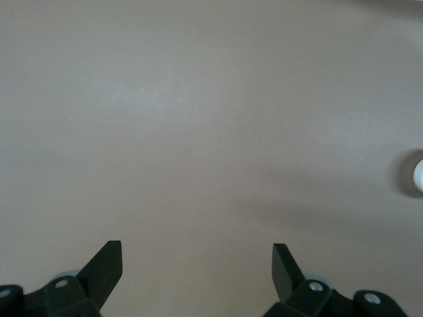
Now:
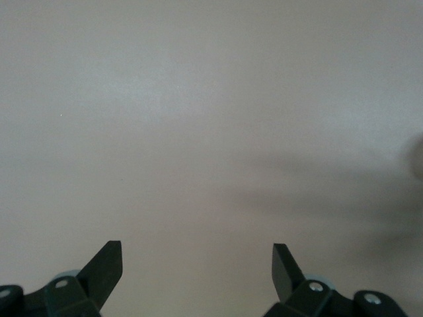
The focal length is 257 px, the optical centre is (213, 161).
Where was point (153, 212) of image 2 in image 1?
[151, 215]
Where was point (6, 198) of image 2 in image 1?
[13, 195]
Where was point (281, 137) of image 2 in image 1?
[274, 150]
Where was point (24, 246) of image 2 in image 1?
[26, 241]
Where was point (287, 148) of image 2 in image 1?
[280, 161]
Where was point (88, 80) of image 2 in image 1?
[98, 88]
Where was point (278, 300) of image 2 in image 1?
on the gripper
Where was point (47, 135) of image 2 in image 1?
[56, 137]
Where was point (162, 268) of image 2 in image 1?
[156, 269]
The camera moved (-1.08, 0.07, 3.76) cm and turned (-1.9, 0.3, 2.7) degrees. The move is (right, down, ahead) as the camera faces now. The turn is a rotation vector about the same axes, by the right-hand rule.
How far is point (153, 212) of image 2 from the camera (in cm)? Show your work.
In image 1: (151, 215)
Lens distortion: small
Corrected for the turn = (151, 215) rotated by (1.9, -0.3, -2.7) degrees = (152, 209)
Parallax in y = 209 - 212 = -3 px, too small to triangulate
Estimated depth: about 62.5 cm
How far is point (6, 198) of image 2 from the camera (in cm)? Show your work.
In image 1: (13, 195)
Lens distortion: small
Corrected for the turn = (13, 195) rotated by (1.9, -0.3, -2.7) degrees = (13, 196)
Parallax in x = 13 - 6 = 7 px, too small to triangulate
Estimated depth: about 64.4 cm
